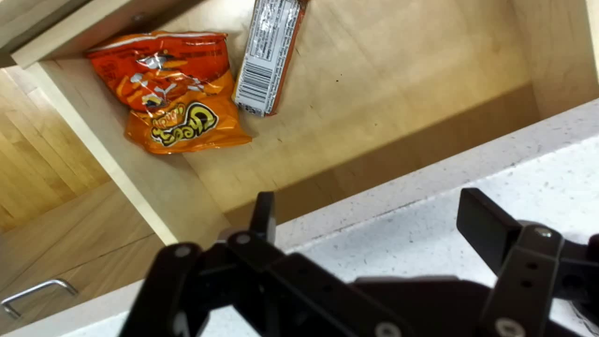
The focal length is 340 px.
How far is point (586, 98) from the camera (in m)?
0.238
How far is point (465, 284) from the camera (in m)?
0.096
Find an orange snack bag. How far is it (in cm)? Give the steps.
Location: (163, 69)
Endpoints: (153, 32), (182, 151)
Apparent size = sqrt((182 - 153)^2 + (151 - 32)^2) = 122 px
True size: about 10.4 cm
Distance = focal length * true size / apparent size = 340 * 10.4 / 122 = 29.0 cm
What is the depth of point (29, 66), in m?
0.250
